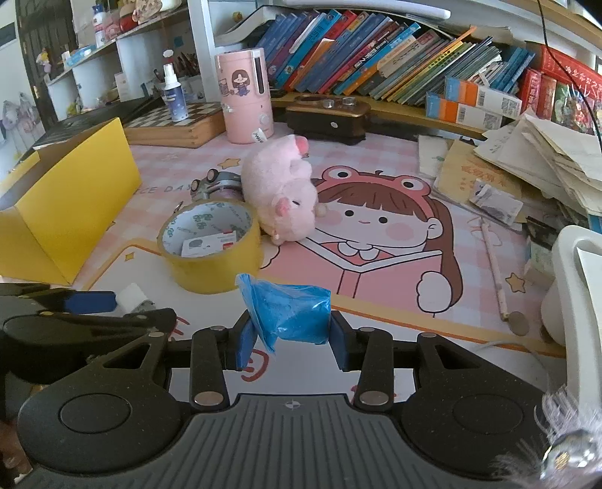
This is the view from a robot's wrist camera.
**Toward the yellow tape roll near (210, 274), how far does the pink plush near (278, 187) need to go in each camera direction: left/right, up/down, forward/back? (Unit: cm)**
Left: 5.3 cm; down: 7.3 cm; back: 2.5 cm.

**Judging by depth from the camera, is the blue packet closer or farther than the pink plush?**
Closer.

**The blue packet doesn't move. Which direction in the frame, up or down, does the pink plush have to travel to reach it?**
Down.

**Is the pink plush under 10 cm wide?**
Yes.

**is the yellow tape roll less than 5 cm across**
No.

